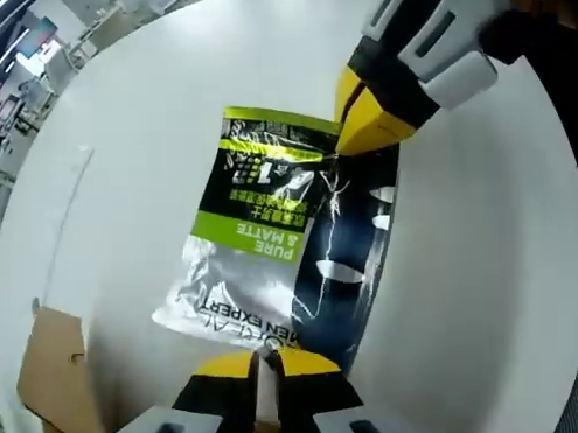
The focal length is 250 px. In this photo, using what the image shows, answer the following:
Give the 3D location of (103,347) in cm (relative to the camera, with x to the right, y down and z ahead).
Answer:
(-15.7, 10.9, 14.3)

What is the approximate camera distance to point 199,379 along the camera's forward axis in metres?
0.07

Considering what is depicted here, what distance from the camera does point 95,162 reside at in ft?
0.75

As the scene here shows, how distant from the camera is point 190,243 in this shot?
0.15 meters

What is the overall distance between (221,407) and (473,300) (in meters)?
0.14

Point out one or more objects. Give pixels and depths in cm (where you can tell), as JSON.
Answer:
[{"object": "white table", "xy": [143, 113], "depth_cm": 23.2}, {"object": "brown cardboard shoe box", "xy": [55, 370]}, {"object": "soft pouch", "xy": [259, 242], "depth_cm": 14.2}]

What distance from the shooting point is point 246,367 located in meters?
0.09

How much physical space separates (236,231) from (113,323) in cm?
13.3

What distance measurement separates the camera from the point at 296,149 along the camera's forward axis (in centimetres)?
15.7

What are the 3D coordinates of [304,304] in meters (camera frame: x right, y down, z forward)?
(0.008, 0.046, 0.124)

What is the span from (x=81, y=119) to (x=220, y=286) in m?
0.44

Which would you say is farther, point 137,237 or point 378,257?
point 137,237

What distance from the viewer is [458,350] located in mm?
98

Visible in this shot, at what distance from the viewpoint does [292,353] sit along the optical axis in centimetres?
9.9

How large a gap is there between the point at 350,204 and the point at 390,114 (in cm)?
5.7

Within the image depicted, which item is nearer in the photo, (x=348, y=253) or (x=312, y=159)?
(x=348, y=253)

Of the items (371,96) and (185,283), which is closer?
(371,96)

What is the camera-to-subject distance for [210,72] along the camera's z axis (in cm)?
22.5
